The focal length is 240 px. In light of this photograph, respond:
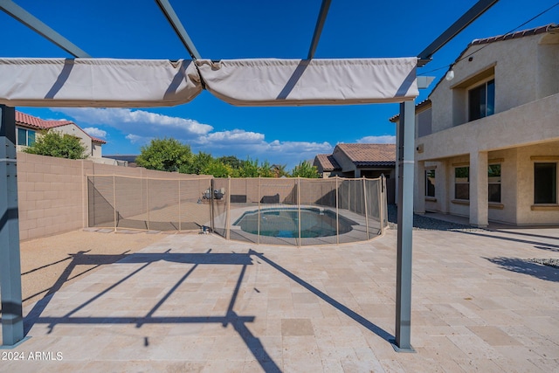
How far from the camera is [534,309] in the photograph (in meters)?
3.29

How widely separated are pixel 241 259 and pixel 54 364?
3.48m

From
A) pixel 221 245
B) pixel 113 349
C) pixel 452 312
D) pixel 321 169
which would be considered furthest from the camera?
pixel 321 169

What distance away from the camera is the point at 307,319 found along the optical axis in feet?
9.87

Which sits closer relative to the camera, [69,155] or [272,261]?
[272,261]

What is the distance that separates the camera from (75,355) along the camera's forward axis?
92.7 inches

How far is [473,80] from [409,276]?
1172 cm

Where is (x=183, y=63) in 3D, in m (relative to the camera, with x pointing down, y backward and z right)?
(-1.11, -2.16, -0.86)

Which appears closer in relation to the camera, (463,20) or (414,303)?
(463,20)

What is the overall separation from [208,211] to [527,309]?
34.8 ft

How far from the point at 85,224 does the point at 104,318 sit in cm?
772

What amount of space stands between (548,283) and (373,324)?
3.76 metres

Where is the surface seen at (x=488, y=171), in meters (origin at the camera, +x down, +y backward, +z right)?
(-0.64, -10.41, 9.07)

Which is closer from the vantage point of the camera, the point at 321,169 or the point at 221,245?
the point at 221,245

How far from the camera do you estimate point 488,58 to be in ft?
30.0

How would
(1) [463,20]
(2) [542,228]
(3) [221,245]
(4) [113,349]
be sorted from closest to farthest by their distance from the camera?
(1) [463,20]
(4) [113,349]
(3) [221,245]
(2) [542,228]

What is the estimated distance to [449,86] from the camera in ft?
36.0

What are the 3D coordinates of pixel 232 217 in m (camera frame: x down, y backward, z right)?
(1.57, -11.98, -2.33)

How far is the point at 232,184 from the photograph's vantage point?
1894cm

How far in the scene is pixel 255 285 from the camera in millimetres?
4031

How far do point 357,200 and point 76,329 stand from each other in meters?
11.5

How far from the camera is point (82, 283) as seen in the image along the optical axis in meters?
4.08

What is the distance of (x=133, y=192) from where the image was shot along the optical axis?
36.7 feet
